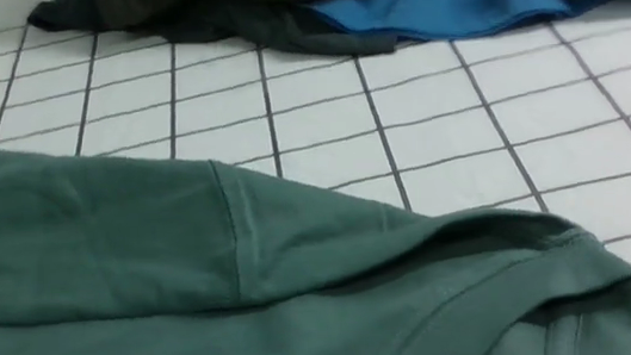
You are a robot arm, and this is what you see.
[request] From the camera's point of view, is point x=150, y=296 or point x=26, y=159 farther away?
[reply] point x=26, y=159
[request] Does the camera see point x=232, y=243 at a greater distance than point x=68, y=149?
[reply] No
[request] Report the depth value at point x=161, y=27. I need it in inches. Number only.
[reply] 26.4
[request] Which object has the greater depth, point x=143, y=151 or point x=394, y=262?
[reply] point x=143, y=151
